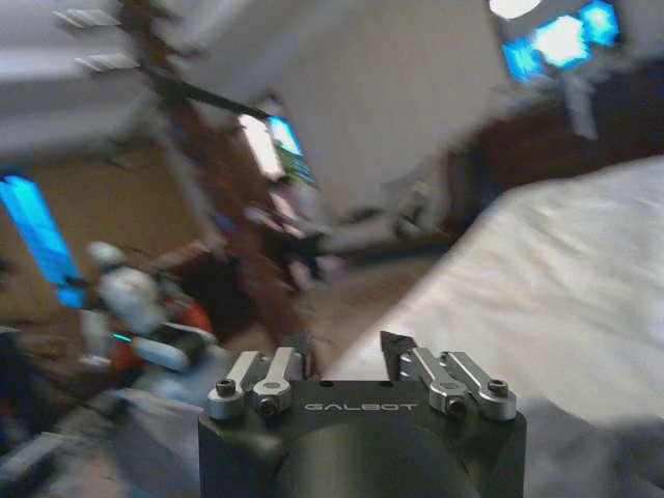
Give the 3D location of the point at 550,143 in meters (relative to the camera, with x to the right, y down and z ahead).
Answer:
(1.493, -0.723, 2.702)

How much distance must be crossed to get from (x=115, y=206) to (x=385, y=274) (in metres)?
3.401

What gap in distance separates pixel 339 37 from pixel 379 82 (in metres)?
0.595

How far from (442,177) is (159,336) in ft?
7.344

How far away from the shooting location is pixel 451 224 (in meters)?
3.108

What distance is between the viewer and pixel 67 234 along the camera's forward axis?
4.441 metres

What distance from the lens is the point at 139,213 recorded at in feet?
16.589

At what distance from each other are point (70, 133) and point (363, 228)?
9.641 feet

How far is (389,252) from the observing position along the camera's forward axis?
13.534 feet

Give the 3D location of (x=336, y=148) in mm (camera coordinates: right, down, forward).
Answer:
(102, -1112, 4404)

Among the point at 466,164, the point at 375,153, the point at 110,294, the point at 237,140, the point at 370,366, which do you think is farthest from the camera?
the point at 237,140

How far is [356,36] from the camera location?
3.769 metres

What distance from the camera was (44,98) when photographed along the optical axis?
333.6 centimetres

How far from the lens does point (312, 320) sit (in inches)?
122.77

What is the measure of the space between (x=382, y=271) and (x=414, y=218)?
60.9cm

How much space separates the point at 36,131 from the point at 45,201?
37.35 inches

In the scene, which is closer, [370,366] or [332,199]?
[370,366]

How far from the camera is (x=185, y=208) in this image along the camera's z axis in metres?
5.488

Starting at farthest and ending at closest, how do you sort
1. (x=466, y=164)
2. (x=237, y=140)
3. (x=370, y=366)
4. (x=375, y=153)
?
1. (x=237, y=140)
2. (x=375, y=153)
3. (x=466, y=164)
4. (x=370, y=366)

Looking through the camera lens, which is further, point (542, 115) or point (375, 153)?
point (375, 153)

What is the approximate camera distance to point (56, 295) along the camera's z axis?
423.5 cm

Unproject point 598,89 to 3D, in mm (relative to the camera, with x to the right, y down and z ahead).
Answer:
(1633, -977, 2430)
